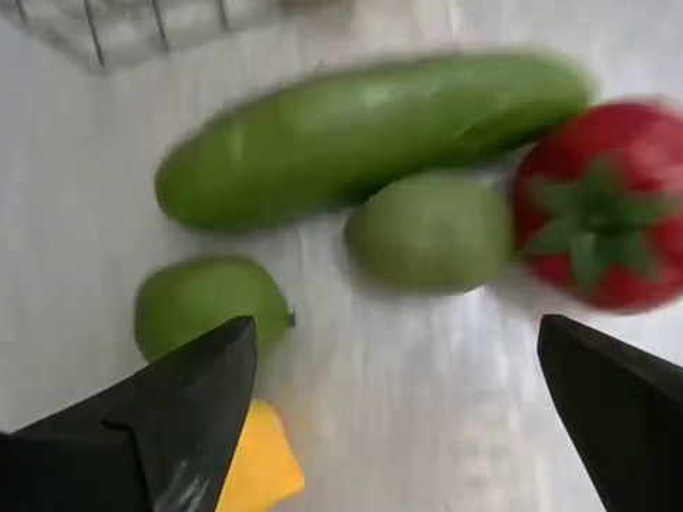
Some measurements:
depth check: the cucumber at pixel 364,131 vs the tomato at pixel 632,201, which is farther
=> The cucumber, by depth.
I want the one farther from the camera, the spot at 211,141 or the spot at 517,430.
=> The spot at 517,430 is further.
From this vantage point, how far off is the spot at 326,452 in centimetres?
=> I'd say 19 cm.
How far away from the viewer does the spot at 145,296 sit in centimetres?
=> About 17 cm.
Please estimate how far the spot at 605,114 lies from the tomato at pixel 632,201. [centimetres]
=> Around 3 cm, point to point.
